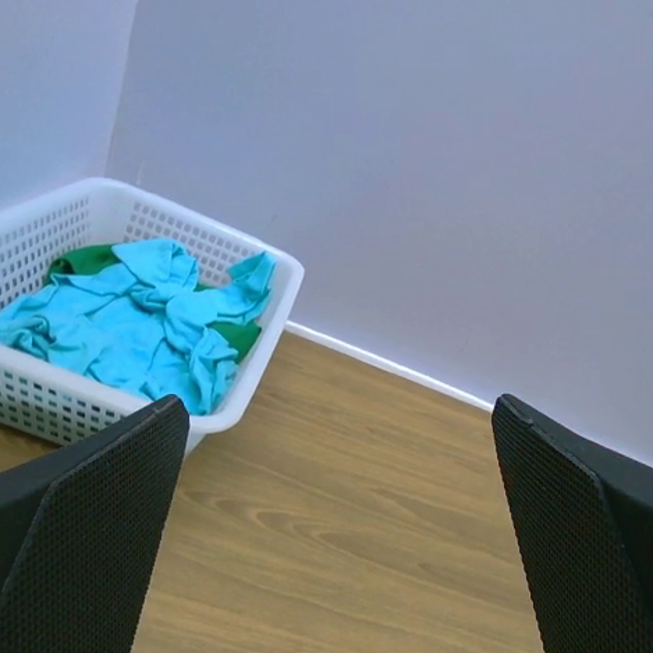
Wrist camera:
> Determine the axial distance between the fingertips and the cloth at column 131, row 326. (in mm) Just the number.
272
> What's the horizontal offset of the cloth at column 131, row 326 from the tool tip in this view? (in mm)
218 left
